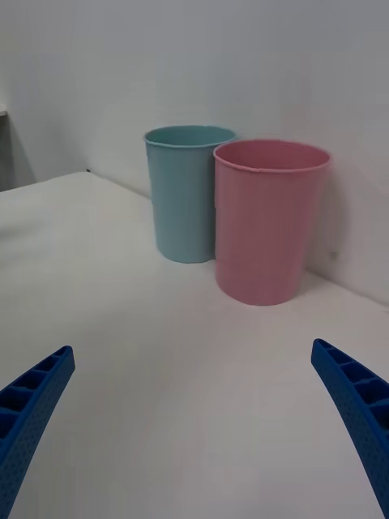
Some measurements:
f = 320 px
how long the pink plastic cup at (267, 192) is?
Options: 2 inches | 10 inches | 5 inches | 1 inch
10 inches
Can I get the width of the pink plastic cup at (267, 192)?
5 inches.
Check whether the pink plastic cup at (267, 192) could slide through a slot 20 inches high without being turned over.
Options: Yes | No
Yes
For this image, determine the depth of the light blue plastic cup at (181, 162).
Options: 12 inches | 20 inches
20 inches
